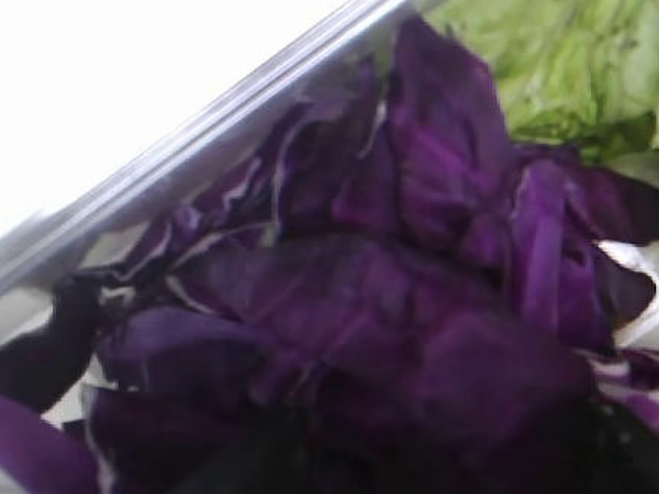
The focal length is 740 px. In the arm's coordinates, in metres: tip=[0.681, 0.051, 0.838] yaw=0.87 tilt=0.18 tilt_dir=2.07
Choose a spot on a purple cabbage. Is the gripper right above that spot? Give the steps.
Purple cabbage: pixel (394, 337)
Spot straight below the gripper: (445, 444)
Gap right in the image ~ -0.009 m
Gap up in the image ~ 0.017 m
Image right, in the arm's axes = (cos(yaw), sin(yaw)) = (cos(0.87), sin(0.87)) = (0.645, 0.764)
Image up, in the arm's axes = (-sin(yaw), cos(yaw)) = (-0.764, 0.645)
Move = gap right * image right + gap up * image up = -0.009 * (0.645, 0.764) + 0.017 * (-0.764, 0.645) = (-0.019, 0.004) m
New position = tip + move = (0.681, 0.051) + (-0.019, 0.004) = (0.662, 0.055) m
Distance to move = sqrt((-0.019)**2 + 0.004**2) = 0.019 m
Lined up (within 0.02 m)? 0.019 < 0.02, so yes
